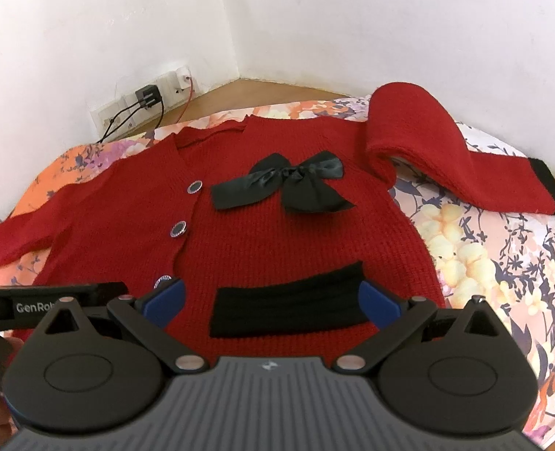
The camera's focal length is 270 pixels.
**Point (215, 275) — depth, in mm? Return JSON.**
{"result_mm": 236}

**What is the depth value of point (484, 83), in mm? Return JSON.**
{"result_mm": 295}

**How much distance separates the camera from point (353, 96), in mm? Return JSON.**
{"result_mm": 515}

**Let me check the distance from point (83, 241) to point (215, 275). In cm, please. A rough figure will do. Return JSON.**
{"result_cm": 21}

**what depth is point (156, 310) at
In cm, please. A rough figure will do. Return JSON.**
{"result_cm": 10}

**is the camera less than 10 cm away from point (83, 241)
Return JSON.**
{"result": false}

